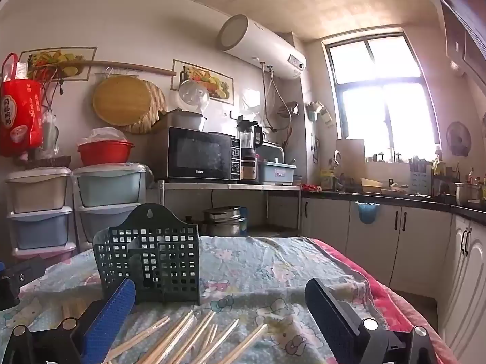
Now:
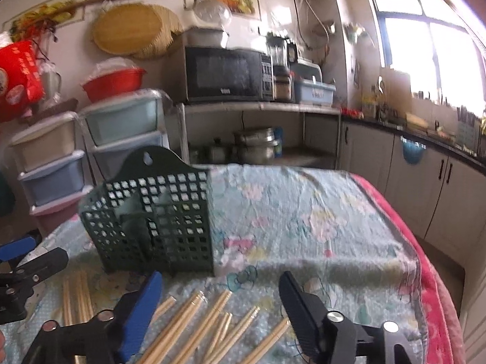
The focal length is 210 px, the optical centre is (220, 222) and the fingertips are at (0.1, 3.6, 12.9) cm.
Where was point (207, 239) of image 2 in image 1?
[196, 276]
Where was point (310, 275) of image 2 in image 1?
[275, 298]
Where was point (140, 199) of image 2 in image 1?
[140, 245]
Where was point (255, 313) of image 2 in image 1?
[236, 323]
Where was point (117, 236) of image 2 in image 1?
[121, 269]
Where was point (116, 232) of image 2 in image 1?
[122, 264]
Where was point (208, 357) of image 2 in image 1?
[202, 351]
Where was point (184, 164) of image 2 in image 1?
[178, 220]
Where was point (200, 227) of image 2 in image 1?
[192, 268]
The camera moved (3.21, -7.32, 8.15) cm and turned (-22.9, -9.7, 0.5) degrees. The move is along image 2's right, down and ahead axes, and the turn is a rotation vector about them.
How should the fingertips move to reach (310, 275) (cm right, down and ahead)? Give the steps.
Same point in image 1: (275, 298)
Lens distortion: small
With the camera's turn undone = (275, 298) rotated by (22.9, 9.7, -0.5) degrees = (311, 212)
Shift in y = 212 - 275 = -63 px
Pixels from centre = 212 - 222 = -10 px
Depth = (focal length * move down - pixels from centre * move ahead) / shift = (210 * (-7.32) - (-10) * 8.15) / (-63) = (-1537.2 - (-81.5)) / (-63) = -1455.7 / (-63) = 23.1 cm
Right of the camera ≈ 10.9 cm
Down from the camera ≈ 6.5 cm
From the fingertips = (right, down, depth) - fingertips = (10.9, 6.5, 23.1) - (0.1, 3.6, 12.9) = (10.8, 2.9, 10.2) cm
Between the fingers? no
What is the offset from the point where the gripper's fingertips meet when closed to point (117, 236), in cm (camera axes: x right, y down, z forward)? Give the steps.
Same point in image 1: (121, 269)
Lens distortion: too large to triangulate
Depth by eye ≈ 25.0 cm
Right of the camera ≈ -13.3 cm
Down from the camera ≈ 1.9 cm
From the fingertips = (right, down, depth) - fingertips = (-13.3, 1.9, 25.0) - (0.1, 3.6, 12.9) = (-13.4, -1.7, 12.1) cm
Between the fingers? no
